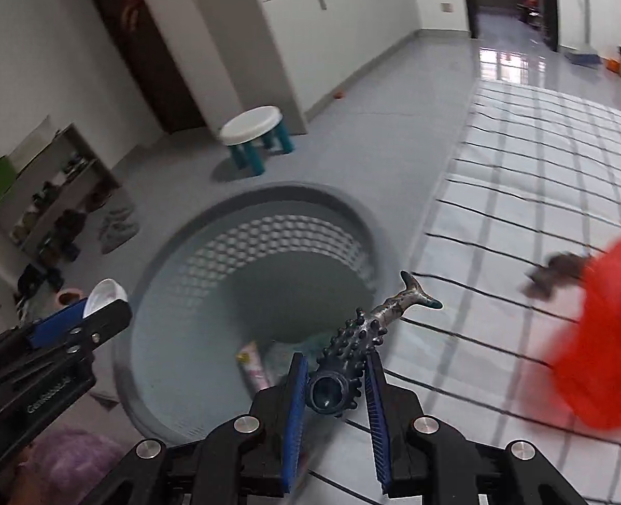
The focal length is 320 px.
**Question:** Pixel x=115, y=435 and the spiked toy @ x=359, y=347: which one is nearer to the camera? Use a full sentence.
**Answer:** Out of pixel x=115, y=435 and the spiked toy @ x=359, y=347, closest to the camera is the spiked toy @ x=359, y=347.

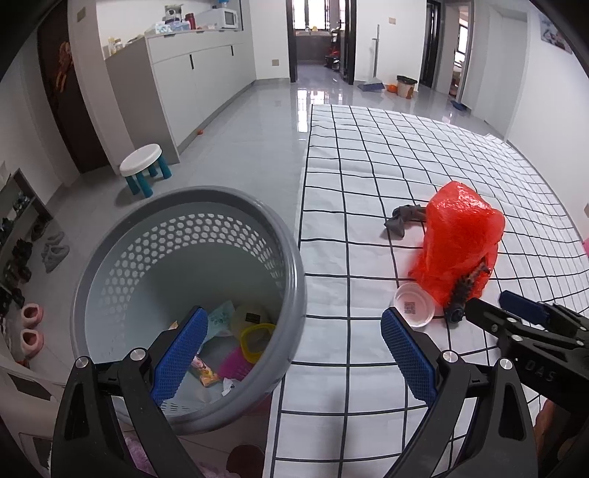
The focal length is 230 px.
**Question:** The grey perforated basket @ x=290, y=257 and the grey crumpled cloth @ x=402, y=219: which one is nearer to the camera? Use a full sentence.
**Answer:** Out of the grey perforated basket @ x=290, y=257 and the grey crumpled cloth @ x=402, y=219, closest to the camera is the grey perforated basket.

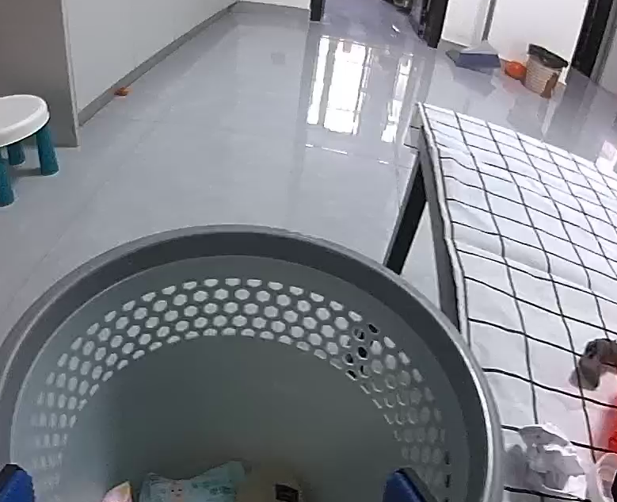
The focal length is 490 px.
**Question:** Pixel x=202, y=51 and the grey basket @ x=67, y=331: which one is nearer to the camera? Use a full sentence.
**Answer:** Out of pixel x=202, y=51 and the grey basket @ x=67, y=331, closest to the camera is the grey basket @ x=67, y=331.

